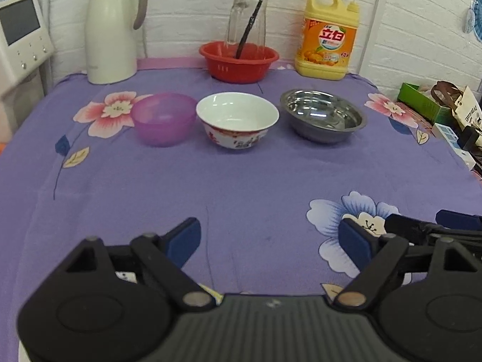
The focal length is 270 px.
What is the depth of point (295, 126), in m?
0.40
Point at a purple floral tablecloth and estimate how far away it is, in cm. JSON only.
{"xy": [253, 185], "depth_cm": 31.8}
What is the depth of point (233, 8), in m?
0.48
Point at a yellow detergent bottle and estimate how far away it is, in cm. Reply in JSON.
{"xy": [327, 36], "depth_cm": 60.9}
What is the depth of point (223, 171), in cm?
32.8
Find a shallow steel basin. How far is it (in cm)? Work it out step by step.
Location: (323, 115)
Endpoints: (280, 105), (359, 129)
Size in pixels = √((359 - 280)² + (129 - 105)²) = 83 px
True size ≈ 12.7 cm
Distance from the camera = focal length · true size / size in pixels = 270 · 12.7 / 83 = 41.3 cm
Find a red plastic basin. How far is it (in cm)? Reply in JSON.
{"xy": [239, 61], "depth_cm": 50.3}
